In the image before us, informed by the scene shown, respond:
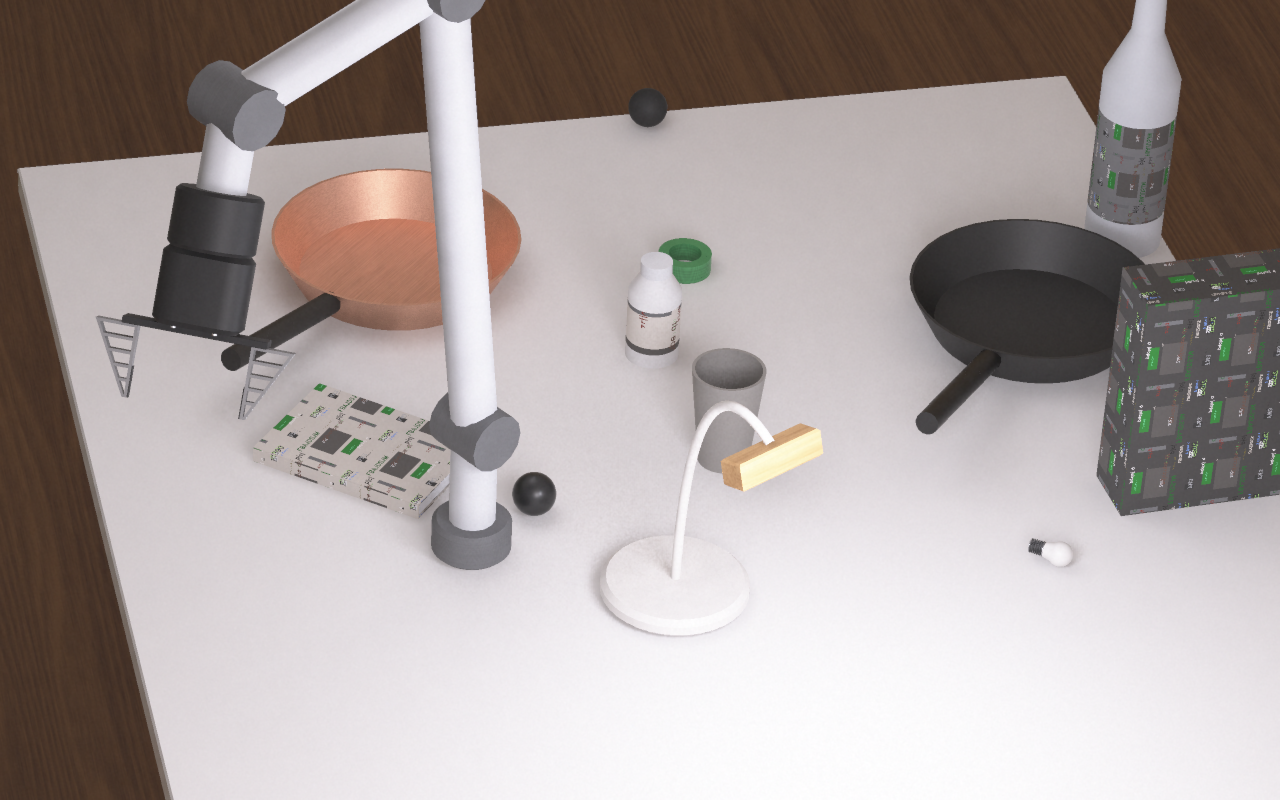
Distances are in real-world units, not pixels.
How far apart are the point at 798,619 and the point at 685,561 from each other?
115 mm

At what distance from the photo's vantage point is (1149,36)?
174.49 inches

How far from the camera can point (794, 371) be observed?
4.368 metres

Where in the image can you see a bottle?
(653, 313)

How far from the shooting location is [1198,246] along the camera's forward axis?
5896 mm

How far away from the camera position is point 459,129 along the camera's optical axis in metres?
3.815

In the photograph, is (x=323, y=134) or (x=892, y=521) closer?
(x=892, y=521)

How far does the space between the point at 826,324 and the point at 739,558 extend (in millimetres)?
387

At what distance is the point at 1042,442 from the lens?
168.97 inches

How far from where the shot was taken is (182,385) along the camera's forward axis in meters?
4.304

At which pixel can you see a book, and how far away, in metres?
(359, 451), 4.205 metres

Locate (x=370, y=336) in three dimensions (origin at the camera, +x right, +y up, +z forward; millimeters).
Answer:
(-255, 60, 4383)

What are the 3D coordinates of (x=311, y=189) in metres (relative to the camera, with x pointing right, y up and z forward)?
(-0.320, 0.205, 4.507)

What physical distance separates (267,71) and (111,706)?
1.480 metres

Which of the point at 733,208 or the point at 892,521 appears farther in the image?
the point at 733,208

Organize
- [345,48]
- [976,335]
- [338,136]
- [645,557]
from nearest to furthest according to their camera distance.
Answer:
[345,48] < [645,557] < [976,335] < [338,136]

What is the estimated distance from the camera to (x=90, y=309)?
4.399 metres

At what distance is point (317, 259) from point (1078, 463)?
77.2cm

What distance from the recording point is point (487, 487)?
4061 millimetres
